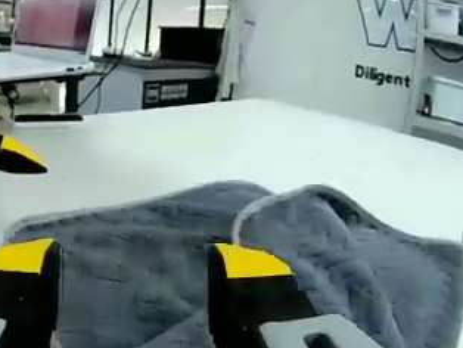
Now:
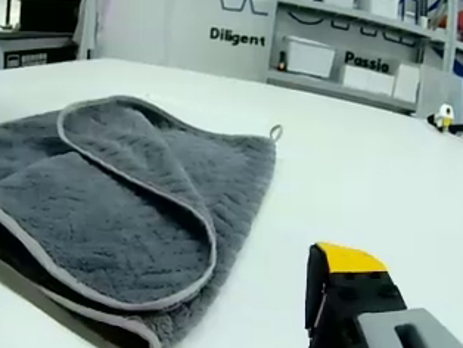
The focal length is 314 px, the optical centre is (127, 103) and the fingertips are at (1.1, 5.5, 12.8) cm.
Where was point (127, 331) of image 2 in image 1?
out of view
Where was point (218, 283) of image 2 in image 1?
out of view
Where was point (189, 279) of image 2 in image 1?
out of view
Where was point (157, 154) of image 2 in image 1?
[363, 290]
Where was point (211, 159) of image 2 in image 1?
[409, 282]
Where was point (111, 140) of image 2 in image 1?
[302, 260]
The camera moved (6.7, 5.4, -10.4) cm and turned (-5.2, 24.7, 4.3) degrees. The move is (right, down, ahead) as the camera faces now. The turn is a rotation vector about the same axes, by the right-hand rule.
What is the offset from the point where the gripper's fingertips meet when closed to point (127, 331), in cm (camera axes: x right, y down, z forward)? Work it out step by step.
In image 1: out of view, so can't triangulate
Depth by eye ~ 13.3 cm
Right of the camera ~ 0.0 cm
Down from the camera ~ 11.9 cm
Offset = (right, down, depth) - fingertips = (0.0, 11.9, 13.3) - (1.1, 5.5, 12.8) = (-1.1, 6.4, 0.5) cm
Between the fingers? no
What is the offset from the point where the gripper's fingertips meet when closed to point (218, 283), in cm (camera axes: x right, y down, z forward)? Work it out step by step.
In image 1: out of view, so can't triangulate
Depth by eye ~ 16.9 cm
Right of the camera ~ 5.8 cm
Down from the camera ~ 11.4 cm
Offset = (right, down, depth) - fingertips = (5.8, 11.4, 16.9) - (1.1, 5.5, 12.8) = (4.7, 5.9, 4.1) cm
Between the fingers? no
